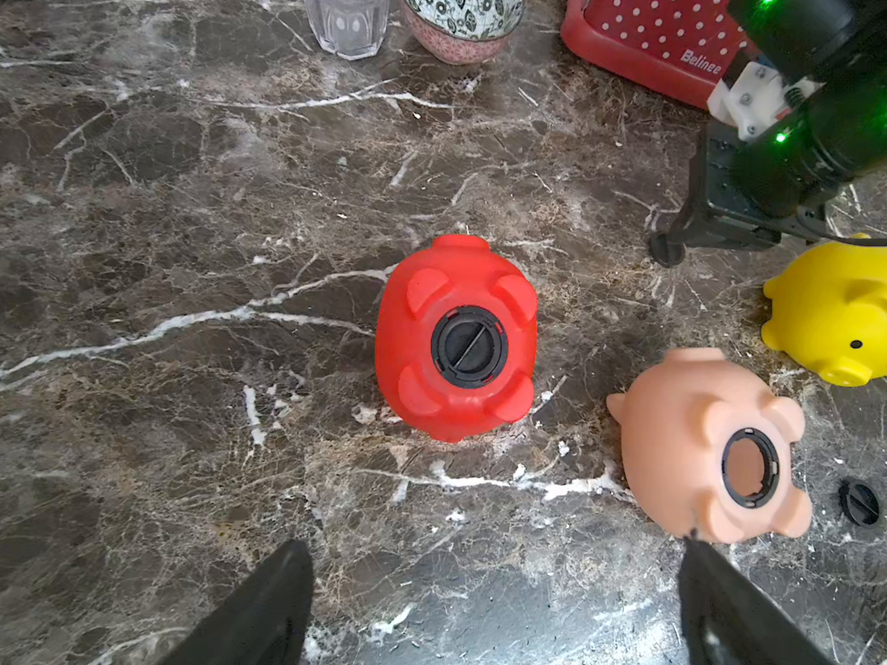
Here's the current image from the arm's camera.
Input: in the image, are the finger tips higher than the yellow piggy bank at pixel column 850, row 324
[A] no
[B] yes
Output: A
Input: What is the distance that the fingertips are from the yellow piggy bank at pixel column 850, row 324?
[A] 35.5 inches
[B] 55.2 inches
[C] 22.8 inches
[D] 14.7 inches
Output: D
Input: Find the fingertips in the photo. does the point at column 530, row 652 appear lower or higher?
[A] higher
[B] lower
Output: B
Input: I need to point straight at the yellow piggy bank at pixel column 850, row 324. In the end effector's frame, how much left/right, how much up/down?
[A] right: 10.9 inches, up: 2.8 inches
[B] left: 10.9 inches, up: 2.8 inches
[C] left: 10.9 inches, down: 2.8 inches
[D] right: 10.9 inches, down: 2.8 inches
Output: D
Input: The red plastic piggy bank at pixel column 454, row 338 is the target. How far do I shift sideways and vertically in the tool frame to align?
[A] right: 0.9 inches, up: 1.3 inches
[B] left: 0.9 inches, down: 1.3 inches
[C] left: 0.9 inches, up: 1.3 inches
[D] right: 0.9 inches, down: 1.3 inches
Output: B
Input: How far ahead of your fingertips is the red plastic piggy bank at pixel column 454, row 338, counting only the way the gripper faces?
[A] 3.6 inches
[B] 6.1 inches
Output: B
